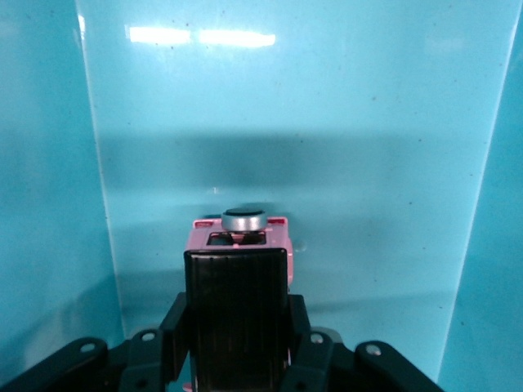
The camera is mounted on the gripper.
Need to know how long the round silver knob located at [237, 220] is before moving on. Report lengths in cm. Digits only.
2
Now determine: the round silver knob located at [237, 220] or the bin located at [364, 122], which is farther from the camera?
bin
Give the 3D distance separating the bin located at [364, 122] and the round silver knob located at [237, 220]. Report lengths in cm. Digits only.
9
